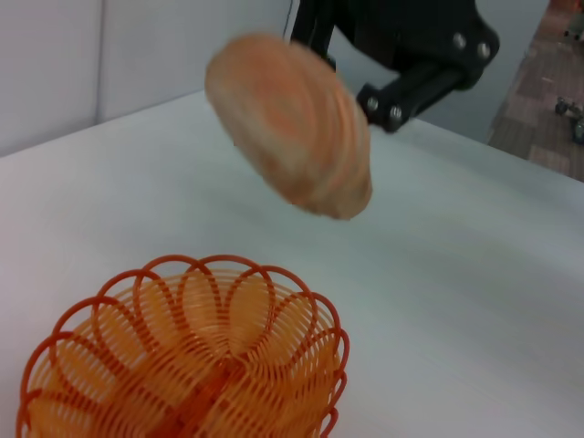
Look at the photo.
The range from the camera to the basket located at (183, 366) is 29.3 cm.
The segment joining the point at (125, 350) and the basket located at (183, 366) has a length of 3.1 cm.
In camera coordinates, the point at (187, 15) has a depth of 58.9 cm.
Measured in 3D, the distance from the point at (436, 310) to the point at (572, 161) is 235.5 cm.
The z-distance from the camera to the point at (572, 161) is 245.1 cm.
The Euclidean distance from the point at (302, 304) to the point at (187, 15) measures 39.1 cm.
